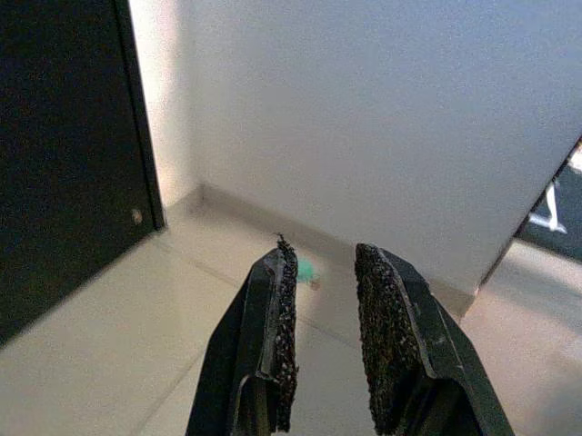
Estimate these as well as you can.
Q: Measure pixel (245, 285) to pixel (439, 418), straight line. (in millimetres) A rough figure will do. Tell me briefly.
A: Around 48 mm, point to point.
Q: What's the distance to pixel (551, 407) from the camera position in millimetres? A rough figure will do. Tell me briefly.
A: Estimated at 869 mm.
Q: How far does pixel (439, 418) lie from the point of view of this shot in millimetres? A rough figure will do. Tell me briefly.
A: I'd say 67 mm.
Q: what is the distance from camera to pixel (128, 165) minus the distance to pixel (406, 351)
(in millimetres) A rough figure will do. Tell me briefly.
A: Estimated 901 mm.
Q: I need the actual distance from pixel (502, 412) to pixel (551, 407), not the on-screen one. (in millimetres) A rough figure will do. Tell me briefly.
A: That's roughly 1078 mm.
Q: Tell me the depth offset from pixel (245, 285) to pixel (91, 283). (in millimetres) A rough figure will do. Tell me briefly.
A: Around 928 mm, I think.
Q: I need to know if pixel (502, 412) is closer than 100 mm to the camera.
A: Yes.
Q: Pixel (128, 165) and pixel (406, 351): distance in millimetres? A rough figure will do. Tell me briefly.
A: I'd say 1021 mm.
